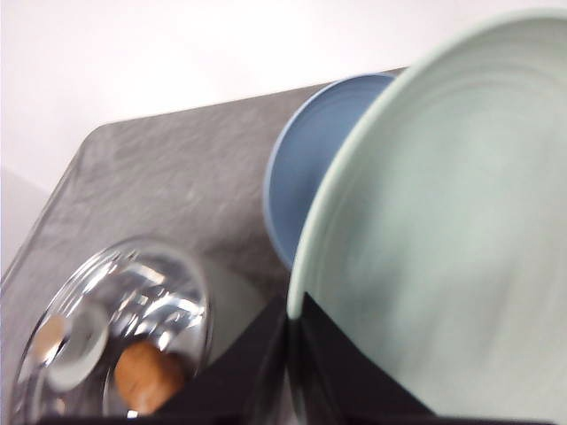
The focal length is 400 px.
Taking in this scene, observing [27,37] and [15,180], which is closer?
[27,37]

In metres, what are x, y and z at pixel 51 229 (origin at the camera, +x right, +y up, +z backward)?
(-0.478, -0.037, -0.805)

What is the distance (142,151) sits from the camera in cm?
79.0

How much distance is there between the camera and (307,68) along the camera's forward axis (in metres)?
0.619

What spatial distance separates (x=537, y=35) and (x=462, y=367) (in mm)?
128

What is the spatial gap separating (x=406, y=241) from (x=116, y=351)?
0.413 metres

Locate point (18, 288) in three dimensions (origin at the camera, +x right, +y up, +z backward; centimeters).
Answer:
(-51.2, -14.4, -75.4)

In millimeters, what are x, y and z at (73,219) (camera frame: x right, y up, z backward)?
(-426, -15, -786)

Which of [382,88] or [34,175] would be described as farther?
[34,175]

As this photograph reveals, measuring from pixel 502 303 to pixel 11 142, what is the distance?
1412 mm

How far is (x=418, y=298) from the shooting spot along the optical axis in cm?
16.0

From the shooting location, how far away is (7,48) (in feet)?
2.585

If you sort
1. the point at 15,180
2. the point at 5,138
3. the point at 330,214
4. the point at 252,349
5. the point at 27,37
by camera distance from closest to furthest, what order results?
the point at 252,349 → the point at 330,214 → the point at 27,37 → the point at 5,138 → the point at 15,180

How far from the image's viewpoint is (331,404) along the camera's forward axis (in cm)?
6.7

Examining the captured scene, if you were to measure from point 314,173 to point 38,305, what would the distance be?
0.604 meters

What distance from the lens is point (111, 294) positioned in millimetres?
449

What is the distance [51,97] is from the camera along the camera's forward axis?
90.9 cm

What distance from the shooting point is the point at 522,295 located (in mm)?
173

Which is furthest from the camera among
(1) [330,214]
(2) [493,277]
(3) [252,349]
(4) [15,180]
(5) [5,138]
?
(4) [15,180]

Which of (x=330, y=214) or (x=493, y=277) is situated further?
(x=493, y=277)

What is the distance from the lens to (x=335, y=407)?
0.065m

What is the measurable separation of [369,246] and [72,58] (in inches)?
32.40

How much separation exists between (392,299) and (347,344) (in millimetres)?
77
